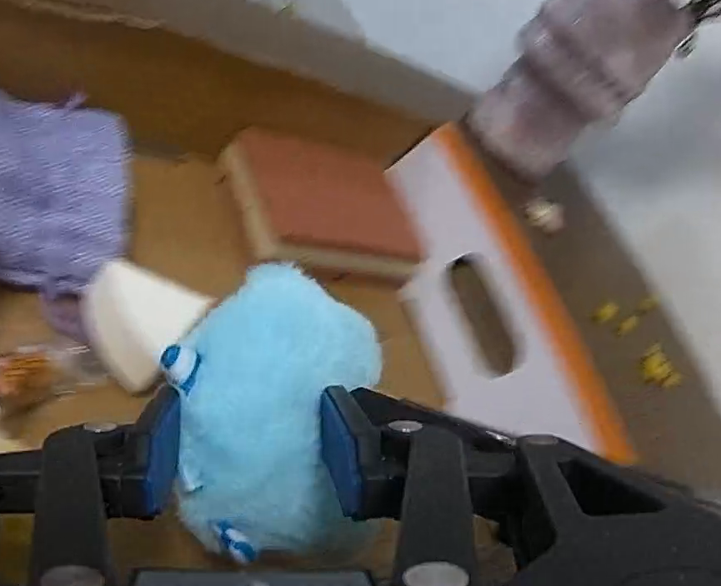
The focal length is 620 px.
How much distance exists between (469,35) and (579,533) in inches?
39.48

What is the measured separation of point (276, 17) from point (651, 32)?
34.4 cm

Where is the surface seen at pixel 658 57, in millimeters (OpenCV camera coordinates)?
(294, -214, 517)

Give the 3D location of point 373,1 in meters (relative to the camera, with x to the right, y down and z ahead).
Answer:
(0.039, -0.567, 1.129)

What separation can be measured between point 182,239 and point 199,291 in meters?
0.03

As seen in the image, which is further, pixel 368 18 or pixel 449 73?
pixel 368 18

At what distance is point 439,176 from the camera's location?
1.122 ft

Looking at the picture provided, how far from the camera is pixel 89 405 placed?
0.620 ft

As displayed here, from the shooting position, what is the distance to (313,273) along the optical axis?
0.30 meters

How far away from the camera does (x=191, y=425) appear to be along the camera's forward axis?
14.4cm

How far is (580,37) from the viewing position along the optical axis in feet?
1.70

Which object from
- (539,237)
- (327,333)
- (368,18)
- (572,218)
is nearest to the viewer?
(327,333)

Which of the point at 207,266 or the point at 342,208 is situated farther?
the point at 342,208

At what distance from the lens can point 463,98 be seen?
0.66 meters

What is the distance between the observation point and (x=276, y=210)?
10.77 inches

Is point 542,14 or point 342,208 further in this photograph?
point 542,14

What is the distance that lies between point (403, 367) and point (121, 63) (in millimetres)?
195

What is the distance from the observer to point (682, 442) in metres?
0.49

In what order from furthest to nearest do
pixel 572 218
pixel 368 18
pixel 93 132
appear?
pixel 368 18, pixel 572 218, pixel 93 132

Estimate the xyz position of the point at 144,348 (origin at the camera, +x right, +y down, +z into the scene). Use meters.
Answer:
(-0.069, 0.019, 0.193)

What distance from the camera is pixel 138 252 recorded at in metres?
0.24

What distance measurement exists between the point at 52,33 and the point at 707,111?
71.3 cm

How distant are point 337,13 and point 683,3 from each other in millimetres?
834
